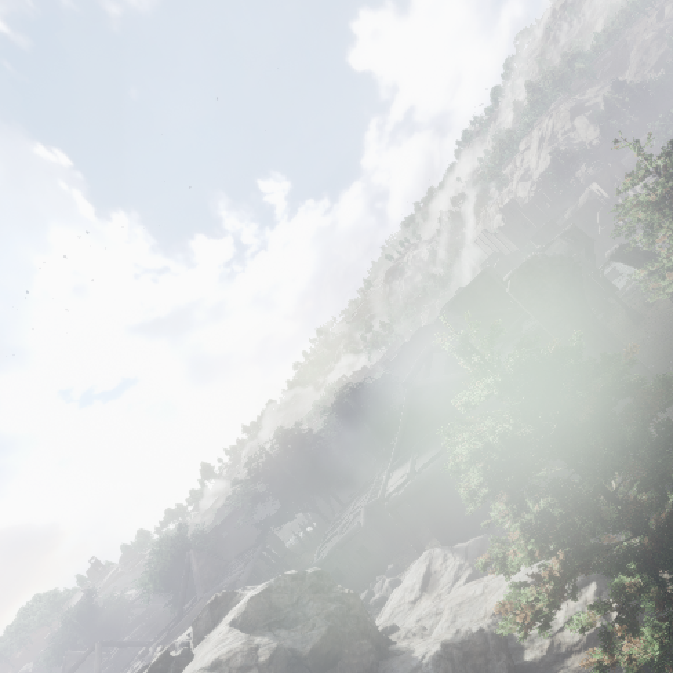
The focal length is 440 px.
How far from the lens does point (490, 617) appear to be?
1149cm

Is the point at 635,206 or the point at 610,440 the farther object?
the point at 635,206

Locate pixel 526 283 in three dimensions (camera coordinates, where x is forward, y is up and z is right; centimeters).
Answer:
(2120, 256, 934)

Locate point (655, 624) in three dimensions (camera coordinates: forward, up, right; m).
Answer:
(5.97, -4.24, 4.72)

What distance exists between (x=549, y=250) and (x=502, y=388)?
5243 centimetres

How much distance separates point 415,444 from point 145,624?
161 ft

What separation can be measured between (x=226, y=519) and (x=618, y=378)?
55.4 metres

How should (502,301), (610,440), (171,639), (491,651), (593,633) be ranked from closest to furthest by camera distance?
(610,440) < (593,633) < (491,651) < (171,639) < (502,301)

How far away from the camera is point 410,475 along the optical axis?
787 inches

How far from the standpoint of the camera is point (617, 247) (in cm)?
2011

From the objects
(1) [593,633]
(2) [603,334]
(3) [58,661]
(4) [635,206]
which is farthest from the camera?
(3) [58,661]

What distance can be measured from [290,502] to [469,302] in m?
26.6

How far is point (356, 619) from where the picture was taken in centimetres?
1159

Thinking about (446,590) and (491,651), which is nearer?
(491,651)

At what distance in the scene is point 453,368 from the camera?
3460cm

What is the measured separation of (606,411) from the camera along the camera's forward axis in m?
7.05

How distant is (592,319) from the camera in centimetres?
2035

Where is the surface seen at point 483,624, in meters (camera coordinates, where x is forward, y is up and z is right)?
(11.04, -7.65, 3.92)

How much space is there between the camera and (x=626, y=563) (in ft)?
18.5

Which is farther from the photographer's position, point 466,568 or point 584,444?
point 466,568

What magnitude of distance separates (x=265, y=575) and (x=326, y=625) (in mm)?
27805

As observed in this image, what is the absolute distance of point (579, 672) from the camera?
8807 millimetres

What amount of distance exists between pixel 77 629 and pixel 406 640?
65.4 metres
